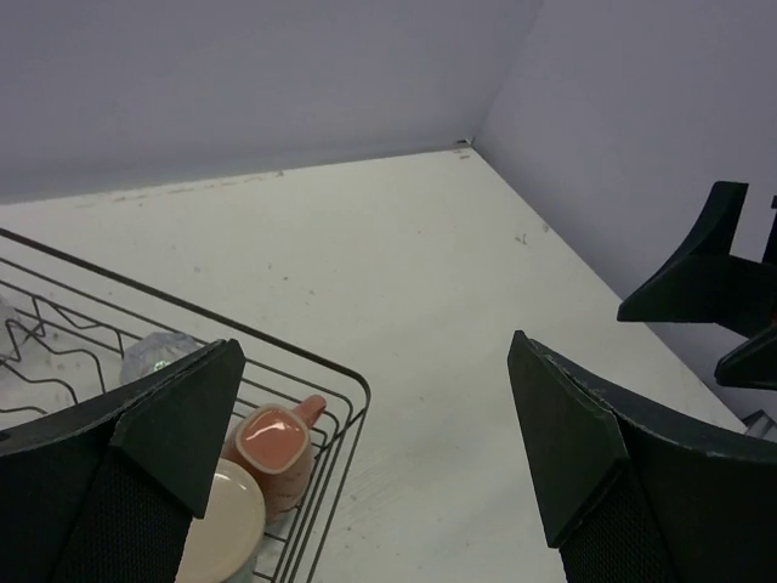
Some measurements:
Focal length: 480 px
Would nudging the salmon-pink mug seen at (268, 443) a little to the right in the camera's view make the gap between the salmon-pink mug seen at (268, 443) and the gripper larger or smaller?
=> smaller
To protect a centred gripper from the cup seen at (222, 541), on which side should a bumper pad go, left or right?
=> left
Suppose the right side of the image were blacked out. Would the salmon-pink mug seen at (268, 443) be hidden?
=> no
